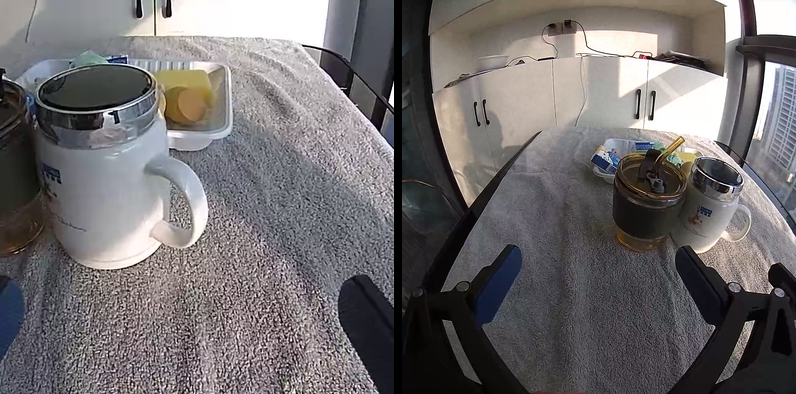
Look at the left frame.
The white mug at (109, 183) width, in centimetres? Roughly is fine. 8 centimetres.
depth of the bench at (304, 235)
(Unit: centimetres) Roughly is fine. 28 centimetres.
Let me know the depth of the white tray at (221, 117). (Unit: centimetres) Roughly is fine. 38 centimetres.
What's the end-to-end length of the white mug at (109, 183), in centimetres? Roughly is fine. 14 centimetres.
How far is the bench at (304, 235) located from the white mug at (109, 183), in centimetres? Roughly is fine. 16 centimetres.
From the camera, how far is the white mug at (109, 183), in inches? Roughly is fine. 9 inches.
